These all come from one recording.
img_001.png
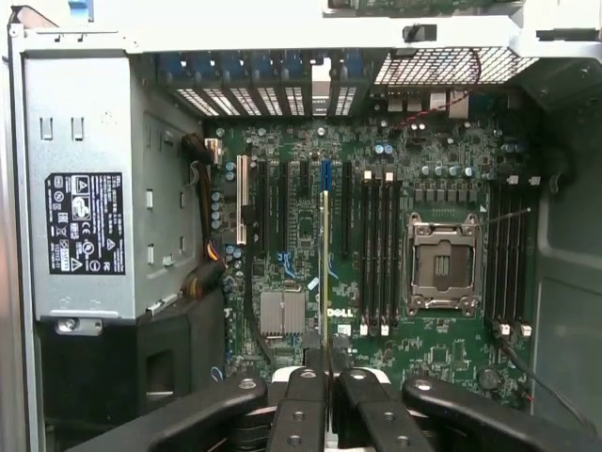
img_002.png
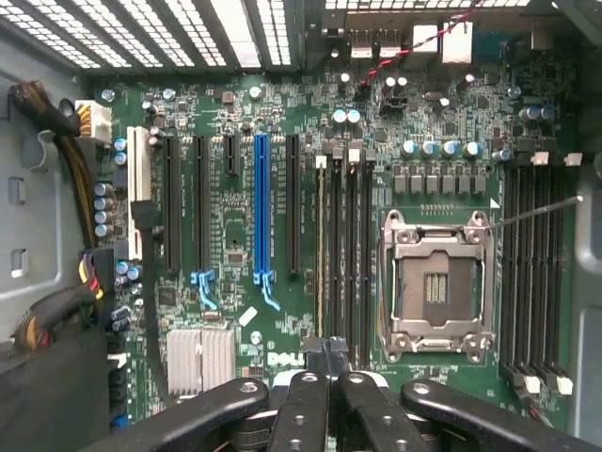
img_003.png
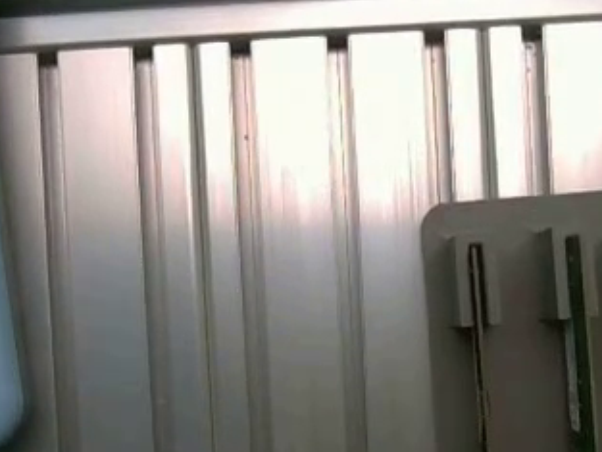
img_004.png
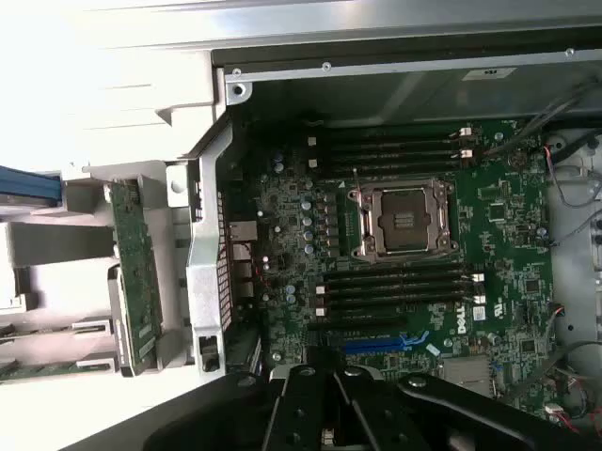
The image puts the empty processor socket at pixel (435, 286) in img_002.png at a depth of 25 centimeters.
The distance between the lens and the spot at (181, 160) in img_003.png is 32 centimeters.
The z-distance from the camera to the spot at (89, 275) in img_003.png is 32 centimeters.
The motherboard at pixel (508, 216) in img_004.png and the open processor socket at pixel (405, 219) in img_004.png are 10 centimeters apart.
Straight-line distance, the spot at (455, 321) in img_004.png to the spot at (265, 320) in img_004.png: 18 centimeters.
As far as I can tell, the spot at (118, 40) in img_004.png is 20 centimeters from the camera.
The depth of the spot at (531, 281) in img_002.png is 25 centimeters.
